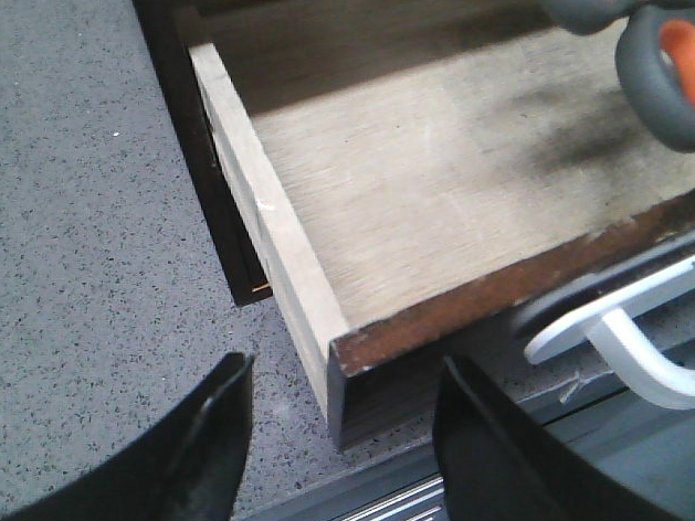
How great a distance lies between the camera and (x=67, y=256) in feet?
1.159

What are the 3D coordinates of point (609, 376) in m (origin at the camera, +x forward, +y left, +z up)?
(0.329, -0.156, -0.069)

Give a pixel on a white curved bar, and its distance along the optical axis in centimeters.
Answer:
(625,326), 15.2 centimeters

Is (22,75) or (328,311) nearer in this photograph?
(328,311)

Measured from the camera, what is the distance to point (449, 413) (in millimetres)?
107

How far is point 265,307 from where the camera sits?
33.5cm

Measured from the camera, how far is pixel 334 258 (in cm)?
21.2

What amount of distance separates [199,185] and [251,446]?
0.141 m

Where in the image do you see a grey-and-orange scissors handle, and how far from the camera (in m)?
[656,74], 0.164 m

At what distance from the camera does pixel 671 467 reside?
3.632ft

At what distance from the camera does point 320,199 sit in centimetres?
22.6

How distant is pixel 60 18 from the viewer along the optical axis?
489 mm

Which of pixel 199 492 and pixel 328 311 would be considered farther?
pixel 328 311

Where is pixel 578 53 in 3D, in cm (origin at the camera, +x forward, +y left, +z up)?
(27.7, -11.8, 10.6)

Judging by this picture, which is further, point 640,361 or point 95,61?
point 95,61

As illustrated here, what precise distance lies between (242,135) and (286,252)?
0.046 meters

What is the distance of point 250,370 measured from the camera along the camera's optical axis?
108mm

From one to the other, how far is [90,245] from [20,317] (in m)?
0.058

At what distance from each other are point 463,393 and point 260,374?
230 mm
